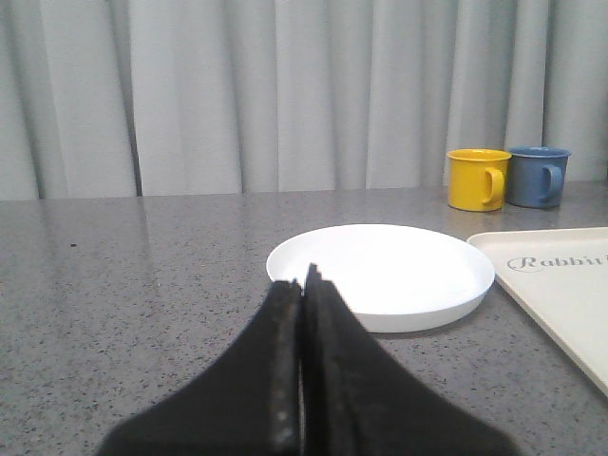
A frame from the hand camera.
1. Please report the distance between the lens and the spot at pixel (22, 46). Use cm. Format: JSON
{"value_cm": 65.2}
2. I'm trying to figure out if the spot at pixel (474, 402) or the spot at pixel (218, 262) is closer to the camera. Which? Format: JSON
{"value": "spot at pixel (474, 402)"}
3. What distance separates the spot at pixel (500, 390) from the camera in cm? Format: JSON
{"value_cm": 26.0}
4. Estimate the real-world distance between the spot at pixel (425, 58) and the spot at pixel (218, 262). Use cm. Format: JSON
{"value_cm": 43.6}
5. Looking at this photo, what's the depth of the spot at pixel (425, 58) in cm? Format: JSON
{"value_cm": 67.8}
